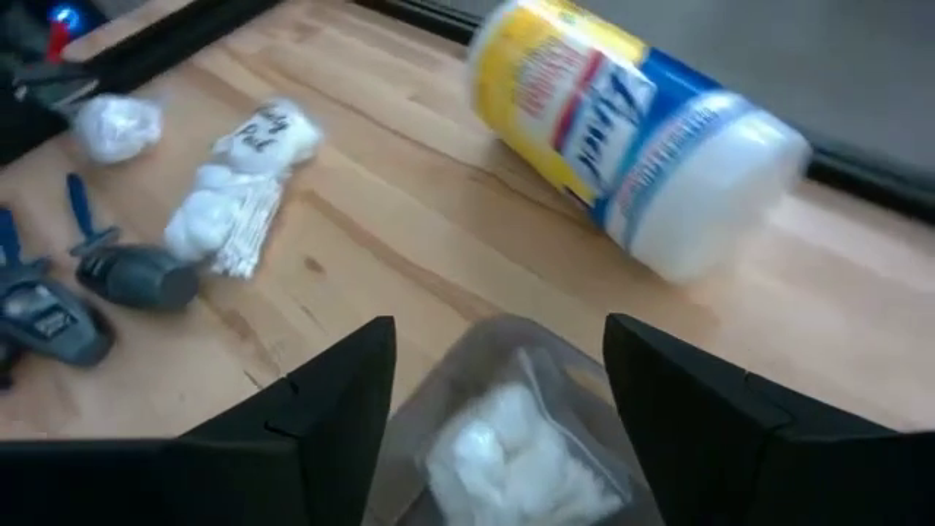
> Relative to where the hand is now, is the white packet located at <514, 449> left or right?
right
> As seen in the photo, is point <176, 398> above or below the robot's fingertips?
below
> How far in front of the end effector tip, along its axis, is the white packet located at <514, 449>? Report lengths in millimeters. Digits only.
80
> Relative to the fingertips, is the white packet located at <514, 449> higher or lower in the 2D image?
lower
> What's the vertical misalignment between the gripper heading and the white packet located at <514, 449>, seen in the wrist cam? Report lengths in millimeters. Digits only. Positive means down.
104
